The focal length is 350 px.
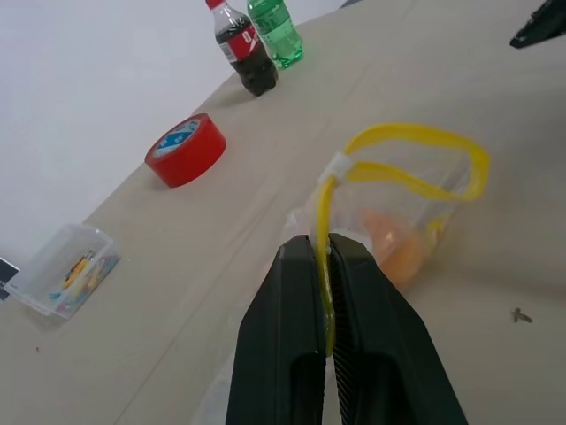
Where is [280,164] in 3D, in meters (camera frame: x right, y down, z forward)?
(-0.002, -0.051, 0.361)

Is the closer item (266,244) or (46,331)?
(266,244)

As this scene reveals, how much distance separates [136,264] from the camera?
36.9cm

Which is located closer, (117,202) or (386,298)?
(386,298)

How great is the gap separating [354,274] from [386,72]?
0.370 metres

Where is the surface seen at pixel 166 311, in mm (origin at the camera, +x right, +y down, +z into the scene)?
(-95, 80, 284)

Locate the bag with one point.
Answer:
[401, 217]

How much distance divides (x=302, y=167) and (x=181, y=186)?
0.195 metres

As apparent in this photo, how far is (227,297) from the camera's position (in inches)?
10.17

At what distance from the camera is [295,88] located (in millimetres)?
490

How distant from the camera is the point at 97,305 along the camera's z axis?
1.145 feet

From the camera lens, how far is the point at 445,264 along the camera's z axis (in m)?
0.191

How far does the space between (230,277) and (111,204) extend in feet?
1.171

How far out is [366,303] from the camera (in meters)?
0.066

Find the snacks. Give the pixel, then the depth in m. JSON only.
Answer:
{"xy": [396, 245], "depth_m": 0.204}

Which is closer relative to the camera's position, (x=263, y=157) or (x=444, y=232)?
(x=444, y=232)

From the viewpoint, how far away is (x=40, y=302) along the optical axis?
1.239 feet

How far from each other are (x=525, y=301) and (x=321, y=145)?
0.748ft

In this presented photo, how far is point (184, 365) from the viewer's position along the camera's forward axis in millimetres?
233
